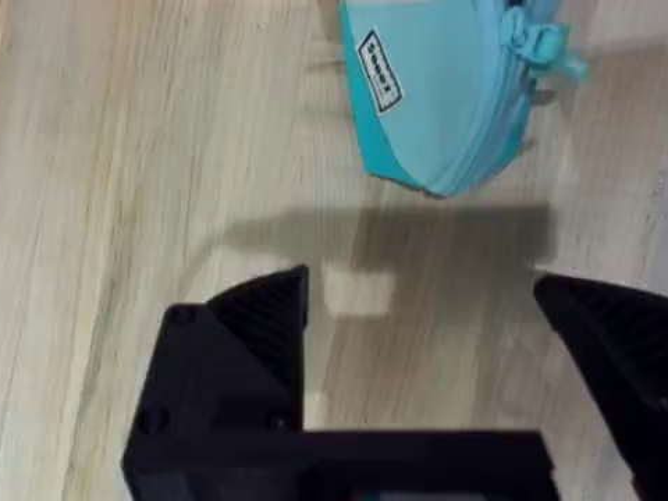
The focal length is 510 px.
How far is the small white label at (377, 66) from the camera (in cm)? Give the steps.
True span ≈ 3.4 cm
Edges: (367, 36), (392, 107)
Apparent span = √((392 − 367)² + (107 − 36)²) = 75 px
Distance from the camera = focal length × true span ÷ apparent span = 510 × 3.4 ÷ 75 = 23.1 cm
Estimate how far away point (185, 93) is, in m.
0.28
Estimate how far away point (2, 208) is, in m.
0.30
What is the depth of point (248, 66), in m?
0.28
